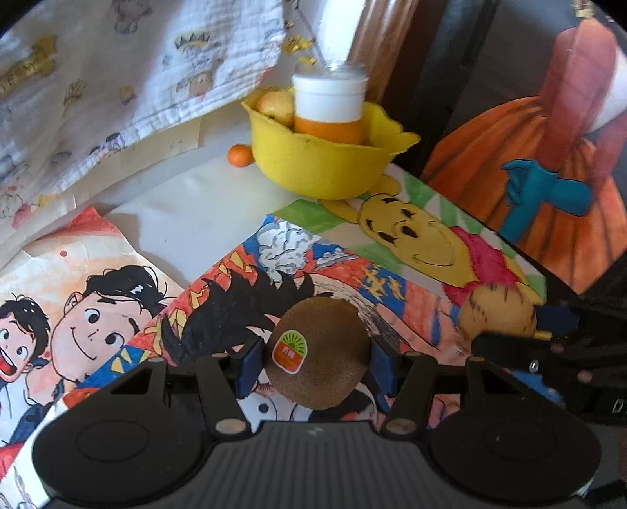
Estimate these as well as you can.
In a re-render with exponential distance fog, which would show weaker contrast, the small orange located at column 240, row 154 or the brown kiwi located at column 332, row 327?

The small orange.

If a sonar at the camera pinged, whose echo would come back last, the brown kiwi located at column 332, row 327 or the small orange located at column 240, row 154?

The small orange.

